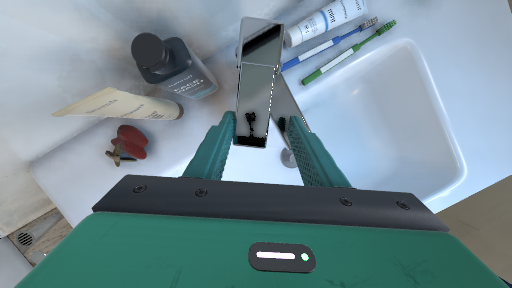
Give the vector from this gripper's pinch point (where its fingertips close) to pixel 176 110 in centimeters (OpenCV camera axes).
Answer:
(-13.7, -3.1, 9.0)

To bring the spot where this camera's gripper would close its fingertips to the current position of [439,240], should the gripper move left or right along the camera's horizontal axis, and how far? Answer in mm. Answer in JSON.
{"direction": "right", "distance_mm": 55}

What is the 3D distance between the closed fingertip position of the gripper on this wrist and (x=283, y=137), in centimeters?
5.0

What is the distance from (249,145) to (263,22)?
0.391ft

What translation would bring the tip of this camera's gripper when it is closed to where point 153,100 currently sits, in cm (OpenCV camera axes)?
(-13.1, -2.9, 1.3)

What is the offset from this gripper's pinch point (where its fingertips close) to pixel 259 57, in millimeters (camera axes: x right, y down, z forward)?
(-3, -61, -30)

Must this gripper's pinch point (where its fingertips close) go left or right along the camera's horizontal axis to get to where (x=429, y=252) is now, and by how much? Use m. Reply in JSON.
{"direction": "right", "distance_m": 0.047}

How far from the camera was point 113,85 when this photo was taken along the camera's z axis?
24.6 centimetres

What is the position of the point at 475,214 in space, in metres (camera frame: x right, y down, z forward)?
(1.090, 0.350, 0.897)

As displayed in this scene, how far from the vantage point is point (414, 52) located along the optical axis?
329mm

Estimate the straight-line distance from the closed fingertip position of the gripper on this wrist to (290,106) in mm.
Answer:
55

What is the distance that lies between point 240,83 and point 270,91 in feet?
0.101

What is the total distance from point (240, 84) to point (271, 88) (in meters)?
0.031

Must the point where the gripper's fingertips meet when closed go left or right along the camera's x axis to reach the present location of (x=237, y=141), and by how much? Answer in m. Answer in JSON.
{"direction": "left", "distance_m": 0.026}

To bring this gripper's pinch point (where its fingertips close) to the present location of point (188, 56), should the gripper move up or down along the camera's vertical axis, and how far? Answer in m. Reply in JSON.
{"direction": "up", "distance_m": 0.061}

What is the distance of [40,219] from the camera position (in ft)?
4.108

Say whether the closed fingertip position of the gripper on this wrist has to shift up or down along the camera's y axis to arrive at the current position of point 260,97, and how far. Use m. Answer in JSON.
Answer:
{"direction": "up", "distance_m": 0.023}

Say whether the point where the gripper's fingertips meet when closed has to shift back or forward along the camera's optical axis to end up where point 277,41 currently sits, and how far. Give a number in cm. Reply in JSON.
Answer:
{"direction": "back", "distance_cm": 3.2}

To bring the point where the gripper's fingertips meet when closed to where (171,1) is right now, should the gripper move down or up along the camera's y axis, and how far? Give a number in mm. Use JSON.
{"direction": "up", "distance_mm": 109}

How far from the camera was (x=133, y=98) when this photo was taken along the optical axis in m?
0.183
